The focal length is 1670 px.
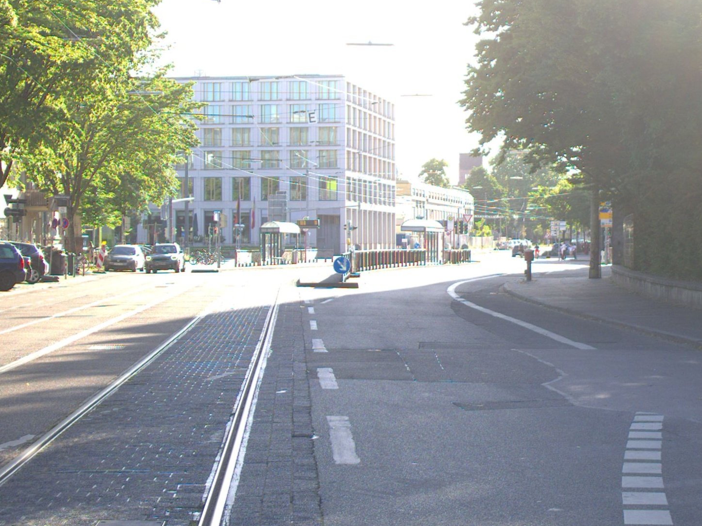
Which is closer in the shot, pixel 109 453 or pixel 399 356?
pixel 109 453

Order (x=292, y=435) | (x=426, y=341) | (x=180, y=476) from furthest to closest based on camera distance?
(x=426, y=341) > (x=292, y=435) > (x=180, y=476)

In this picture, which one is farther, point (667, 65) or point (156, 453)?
point (667, 65)

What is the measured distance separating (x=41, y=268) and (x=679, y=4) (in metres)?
28.1

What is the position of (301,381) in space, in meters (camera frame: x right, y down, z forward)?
(-0.53, 1.25, 17.71)

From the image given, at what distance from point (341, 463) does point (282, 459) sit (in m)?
0.48

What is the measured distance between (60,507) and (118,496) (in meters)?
0.50

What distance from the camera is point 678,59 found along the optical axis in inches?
1283

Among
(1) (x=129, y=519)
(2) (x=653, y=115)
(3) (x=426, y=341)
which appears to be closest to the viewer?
(1) (x=129, y=519)

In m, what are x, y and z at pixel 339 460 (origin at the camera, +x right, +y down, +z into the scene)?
(-0.08, 1.35, 11.46)

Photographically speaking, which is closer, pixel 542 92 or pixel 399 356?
pixel 399 356

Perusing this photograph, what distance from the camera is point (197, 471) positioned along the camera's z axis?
1095cm

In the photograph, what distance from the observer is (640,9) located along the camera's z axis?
105ft

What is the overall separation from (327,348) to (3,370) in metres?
5.53

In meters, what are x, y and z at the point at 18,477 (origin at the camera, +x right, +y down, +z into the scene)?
(-2.17, 1.39, 10.94)

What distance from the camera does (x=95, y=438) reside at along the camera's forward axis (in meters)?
12.7

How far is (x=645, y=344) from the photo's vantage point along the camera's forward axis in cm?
2581

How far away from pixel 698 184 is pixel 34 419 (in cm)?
2533

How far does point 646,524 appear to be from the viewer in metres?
8.91

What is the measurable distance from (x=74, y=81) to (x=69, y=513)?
180ft

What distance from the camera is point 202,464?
1119cm

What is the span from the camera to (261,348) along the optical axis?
23.3 meters

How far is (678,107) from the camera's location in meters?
32.3
